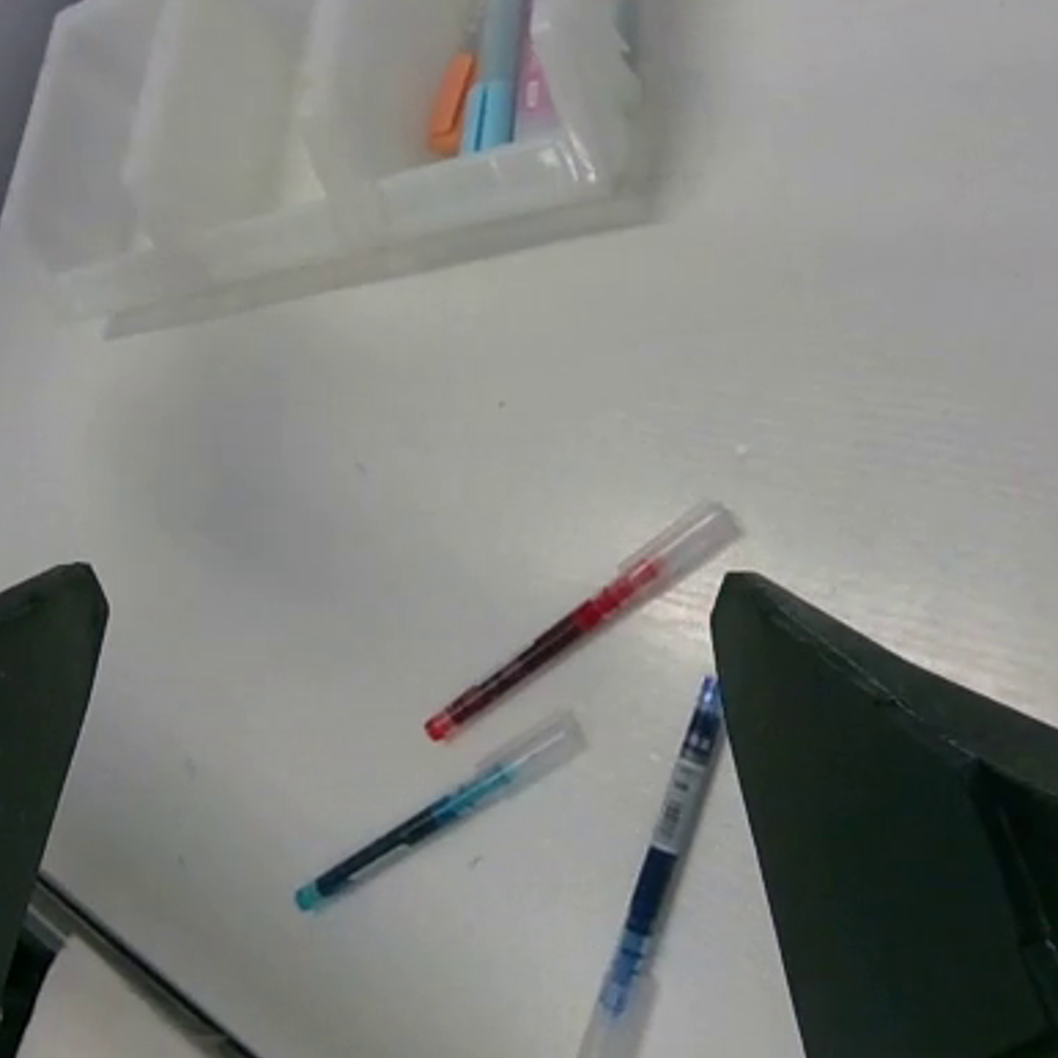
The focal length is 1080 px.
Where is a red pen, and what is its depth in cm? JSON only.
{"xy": [708, 527], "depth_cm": 37.4}
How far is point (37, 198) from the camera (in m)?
0.61
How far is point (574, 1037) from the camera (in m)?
0.35
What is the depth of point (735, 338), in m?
0.39
